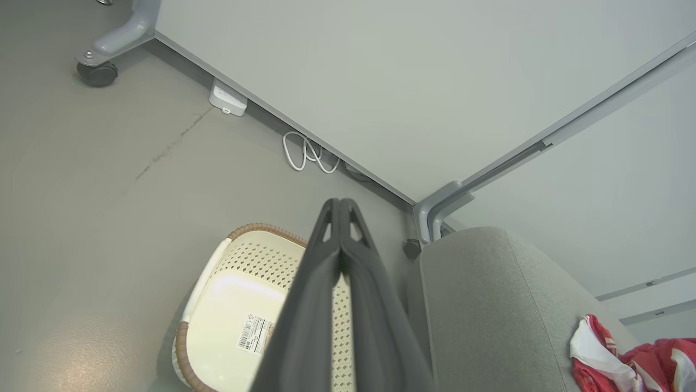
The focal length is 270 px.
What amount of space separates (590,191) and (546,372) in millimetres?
719

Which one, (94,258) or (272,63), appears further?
(272,63)

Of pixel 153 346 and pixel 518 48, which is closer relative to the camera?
pixel 153 346

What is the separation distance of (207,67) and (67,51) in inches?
11.02

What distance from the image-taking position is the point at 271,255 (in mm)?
464

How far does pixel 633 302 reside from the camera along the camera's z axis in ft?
3.856

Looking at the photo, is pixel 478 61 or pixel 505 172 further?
pixel 505 172

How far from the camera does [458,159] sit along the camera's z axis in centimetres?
81.0

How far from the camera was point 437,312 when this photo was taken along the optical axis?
580 mm

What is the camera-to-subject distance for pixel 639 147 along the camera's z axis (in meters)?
0.715

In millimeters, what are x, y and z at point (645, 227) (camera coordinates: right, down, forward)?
(1097, 143, 925)

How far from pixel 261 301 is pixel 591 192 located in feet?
3.425

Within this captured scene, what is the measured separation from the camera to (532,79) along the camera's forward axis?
628 mm

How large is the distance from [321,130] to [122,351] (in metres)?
0.629

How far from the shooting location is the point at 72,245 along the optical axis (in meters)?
0.375

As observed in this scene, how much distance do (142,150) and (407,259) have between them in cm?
77.3

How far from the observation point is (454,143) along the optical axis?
0.772 meters

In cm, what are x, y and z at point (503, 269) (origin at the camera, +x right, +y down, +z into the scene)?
(31.4, 16.5, 53.3)

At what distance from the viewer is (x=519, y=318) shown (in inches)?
18.09

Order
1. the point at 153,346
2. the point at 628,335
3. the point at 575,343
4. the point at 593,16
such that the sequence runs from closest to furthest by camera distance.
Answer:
1. the point at 153,346
2. the point at 575,343
3. the point at 593,16
4. the point at 628,335

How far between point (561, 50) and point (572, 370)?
638 mm

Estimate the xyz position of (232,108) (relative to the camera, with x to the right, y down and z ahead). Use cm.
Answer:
(-31.8, -22.2, 72.3)

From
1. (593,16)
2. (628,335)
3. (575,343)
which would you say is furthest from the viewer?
(628,335)
